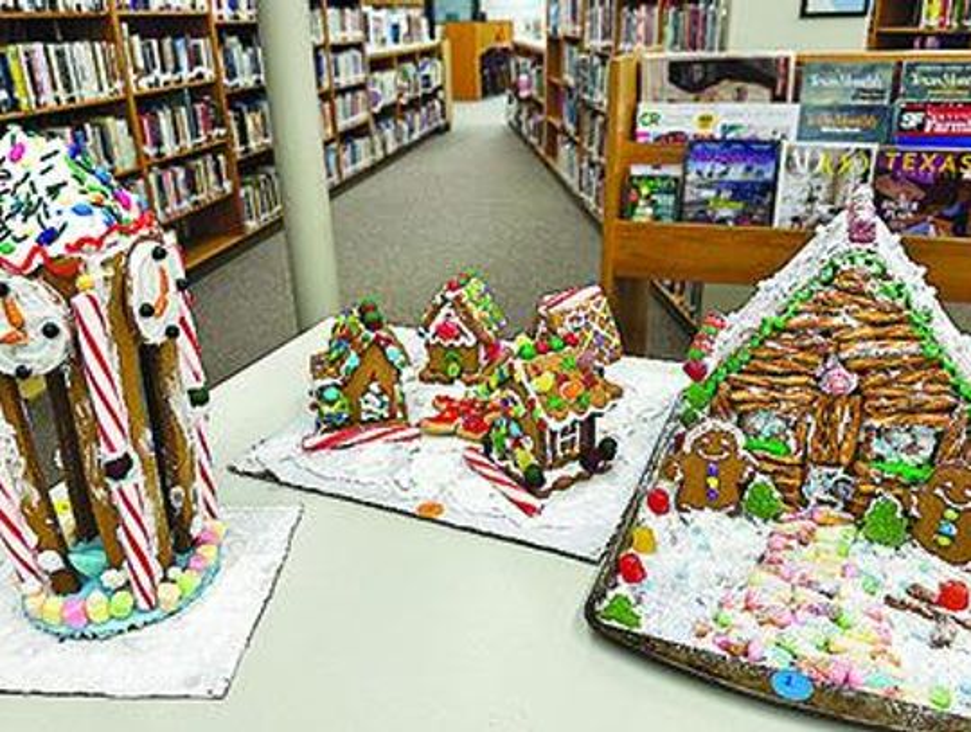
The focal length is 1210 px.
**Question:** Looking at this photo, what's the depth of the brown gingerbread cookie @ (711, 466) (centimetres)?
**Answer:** 95.1 centimetres

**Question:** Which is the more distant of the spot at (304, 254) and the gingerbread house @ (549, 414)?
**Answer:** the spot at (304, 254)

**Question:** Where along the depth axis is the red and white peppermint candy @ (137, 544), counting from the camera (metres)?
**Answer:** 0.868 metres

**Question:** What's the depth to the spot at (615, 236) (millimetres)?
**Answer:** 1433 millimetres

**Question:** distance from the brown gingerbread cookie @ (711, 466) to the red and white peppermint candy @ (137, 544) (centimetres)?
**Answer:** 43.7 centimetres

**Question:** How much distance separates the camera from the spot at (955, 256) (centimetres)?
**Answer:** 129.2 centimetres

